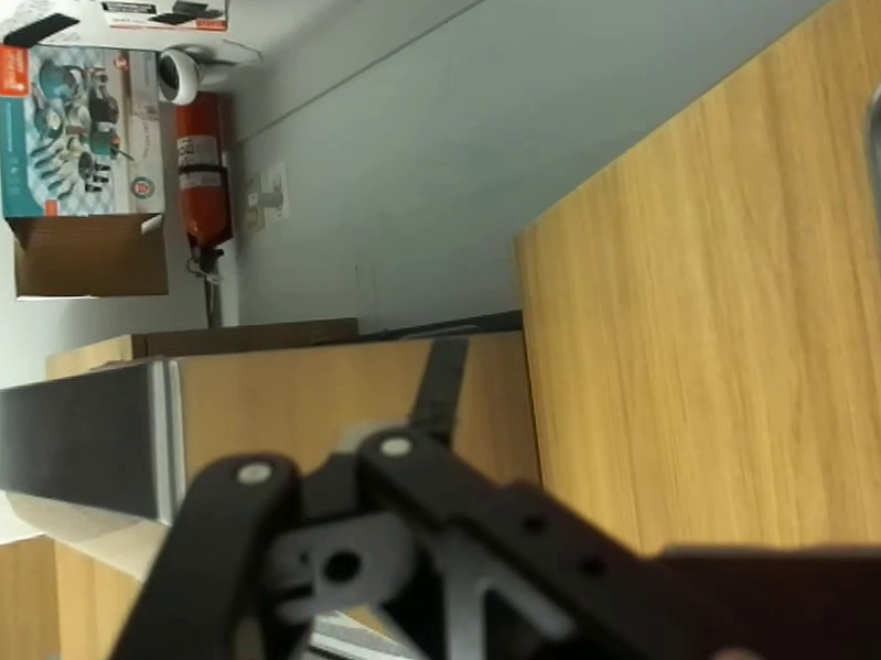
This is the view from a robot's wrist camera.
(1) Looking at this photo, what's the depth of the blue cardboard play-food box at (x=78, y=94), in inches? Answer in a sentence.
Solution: Along the camera's viewing axis, the blue cardboard play-food box at (x=78, y=94) is 53.6 in out.
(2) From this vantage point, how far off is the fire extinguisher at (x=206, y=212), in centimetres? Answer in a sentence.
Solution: Measured from the camera, the fire extinguisher at (x=206, y=212) is 164.6 cm away.
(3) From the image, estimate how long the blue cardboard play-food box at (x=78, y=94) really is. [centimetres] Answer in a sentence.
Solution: At its longest, the blue cardboard play-food box at (x=78, y=94) measures roughly 42.4 cm.
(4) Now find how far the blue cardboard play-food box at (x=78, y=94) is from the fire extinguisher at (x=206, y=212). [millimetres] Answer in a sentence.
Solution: Measured point to point, the fire extinguisher at (x=206, y=212) and the blue cardboard play-food box at (x=78, y=94) are 351 mm apart.
